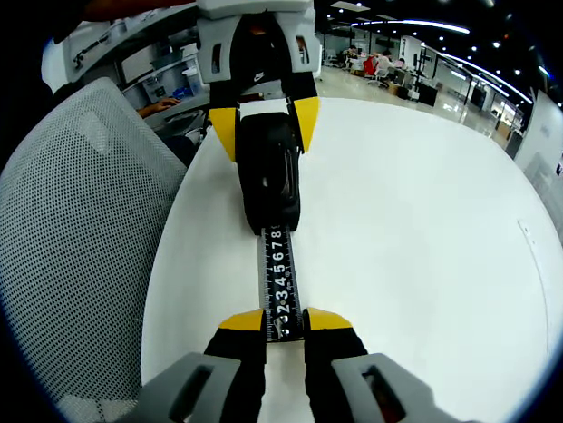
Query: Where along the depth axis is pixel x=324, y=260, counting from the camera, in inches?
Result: Roughly 5.8in.
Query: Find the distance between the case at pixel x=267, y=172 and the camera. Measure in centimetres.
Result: I'd say 13.1cm.
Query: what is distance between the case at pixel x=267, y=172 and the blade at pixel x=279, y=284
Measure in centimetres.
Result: Straight line: 7.7cm.
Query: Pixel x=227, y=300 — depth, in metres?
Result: It's about 0.130m away.
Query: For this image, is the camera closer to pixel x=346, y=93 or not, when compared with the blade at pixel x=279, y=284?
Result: No.
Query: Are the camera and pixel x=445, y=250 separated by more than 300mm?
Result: No.
